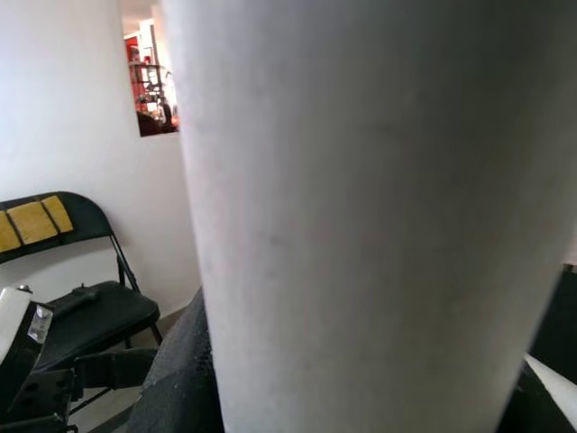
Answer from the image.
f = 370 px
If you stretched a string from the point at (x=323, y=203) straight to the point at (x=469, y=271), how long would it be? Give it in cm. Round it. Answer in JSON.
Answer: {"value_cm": 2}
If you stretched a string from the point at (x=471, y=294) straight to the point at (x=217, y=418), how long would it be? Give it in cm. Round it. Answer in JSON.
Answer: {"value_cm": 5}
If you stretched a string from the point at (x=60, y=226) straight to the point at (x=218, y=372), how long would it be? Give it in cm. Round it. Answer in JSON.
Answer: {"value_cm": 119}
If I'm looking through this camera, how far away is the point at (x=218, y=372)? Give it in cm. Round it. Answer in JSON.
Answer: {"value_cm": 6}
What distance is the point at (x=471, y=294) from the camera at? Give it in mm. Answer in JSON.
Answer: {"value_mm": 49}
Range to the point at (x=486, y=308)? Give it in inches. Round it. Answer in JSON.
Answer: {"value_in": 2}
